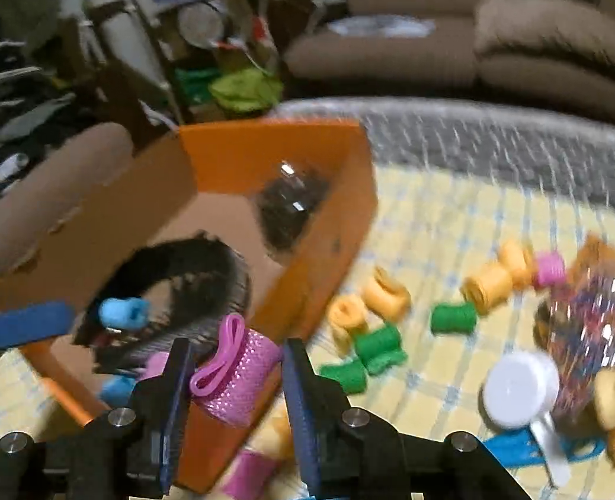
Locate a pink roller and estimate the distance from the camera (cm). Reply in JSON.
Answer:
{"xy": [240, 376], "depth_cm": 11.3}

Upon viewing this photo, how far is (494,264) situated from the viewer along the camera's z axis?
245mm

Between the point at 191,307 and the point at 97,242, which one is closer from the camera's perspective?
the point at 191,307

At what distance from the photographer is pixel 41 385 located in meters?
0.258

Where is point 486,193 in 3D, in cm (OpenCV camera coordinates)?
(18.5, -5.7, 33.9)

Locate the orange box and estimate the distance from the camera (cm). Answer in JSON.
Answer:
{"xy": [305, 275], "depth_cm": 21.6}

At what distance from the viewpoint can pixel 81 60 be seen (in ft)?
2.972

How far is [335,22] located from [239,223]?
1.167 m

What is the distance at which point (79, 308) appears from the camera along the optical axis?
1.047ft

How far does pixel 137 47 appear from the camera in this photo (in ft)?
4.455

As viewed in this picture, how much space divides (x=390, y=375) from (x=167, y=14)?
72.76 inches

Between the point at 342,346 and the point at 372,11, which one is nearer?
the point at 342,346

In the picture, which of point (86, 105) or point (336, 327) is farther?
point (86, 105)

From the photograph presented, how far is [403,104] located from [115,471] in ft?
1.913

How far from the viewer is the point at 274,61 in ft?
3.779

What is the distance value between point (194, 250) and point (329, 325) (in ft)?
0.406

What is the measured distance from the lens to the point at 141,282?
315 millimetres

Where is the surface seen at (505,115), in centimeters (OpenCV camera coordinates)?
(30.0, -19.2, 45.5)

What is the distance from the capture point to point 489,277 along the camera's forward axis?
23.6 centimetres
